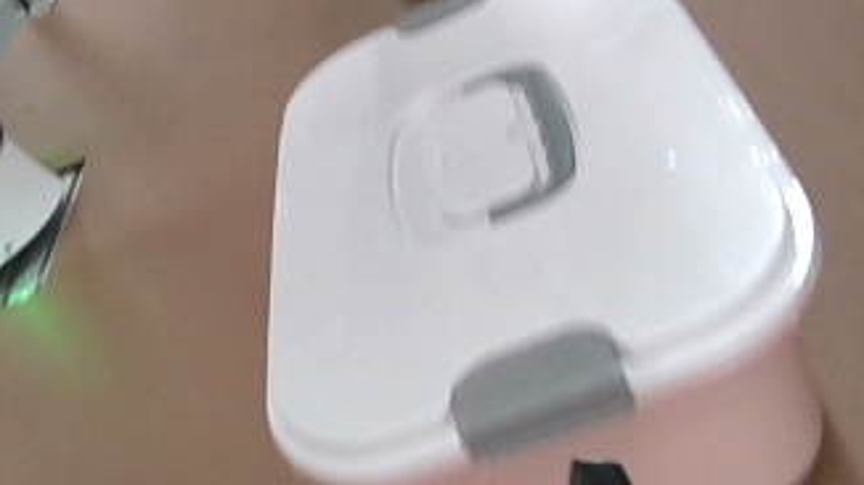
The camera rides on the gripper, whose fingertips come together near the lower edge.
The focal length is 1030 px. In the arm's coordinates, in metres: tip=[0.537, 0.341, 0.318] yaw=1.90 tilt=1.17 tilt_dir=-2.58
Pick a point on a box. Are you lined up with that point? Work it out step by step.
Box: at (544, 247)
Going straight down, the gripper lands: below the image
Error right in the image ~ 0.017 m
Error up in the image ~ 0.226 m
Image right, in the arm's axes = (cos(yaw), sin(yaw)) = (cos(1.90), sin(1.90)) = (-0.323, 0.946)
Image up, in the arm's axes = (-sin(yaw), cos(yaw)) = (-0.946, -0.323)
Move = error right * image right + error up * image up = 0.017 * (-0.323, 0.946) + 0.226 * (-0.946, -0.323) = (-0.219, -0.057) m
New position = tip + move = (0.537, 0.341) + (-0.219, -0.057) = (0.318, 0.284) m
Distance to move = sqrt((-0.219)**2 + (-0.057)**2) = 0.226 m
Lined up (within 0.02 m)? 0.226 >= 0.02, so no
